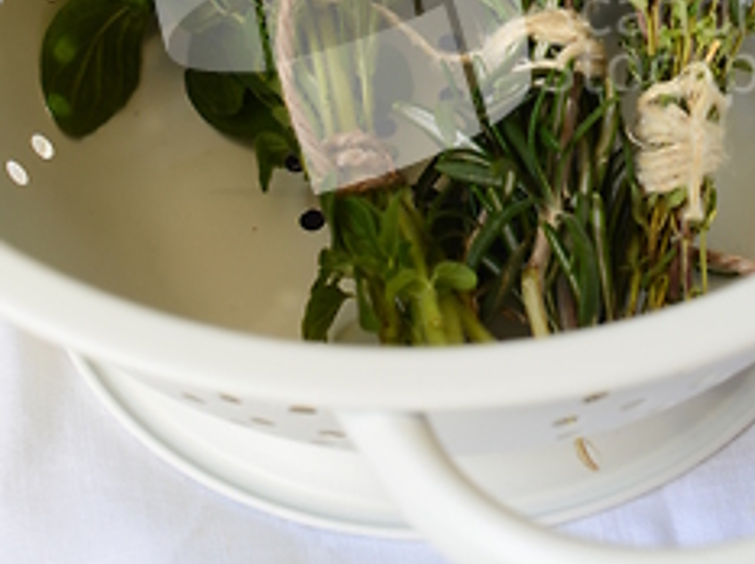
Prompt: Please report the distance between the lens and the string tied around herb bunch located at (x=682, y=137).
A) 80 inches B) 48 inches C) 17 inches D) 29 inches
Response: C

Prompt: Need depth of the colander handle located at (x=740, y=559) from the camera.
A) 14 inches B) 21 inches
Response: A

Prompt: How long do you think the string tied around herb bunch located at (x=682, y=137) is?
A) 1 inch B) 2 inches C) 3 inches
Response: A

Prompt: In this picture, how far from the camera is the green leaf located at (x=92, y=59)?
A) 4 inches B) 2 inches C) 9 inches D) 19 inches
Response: D

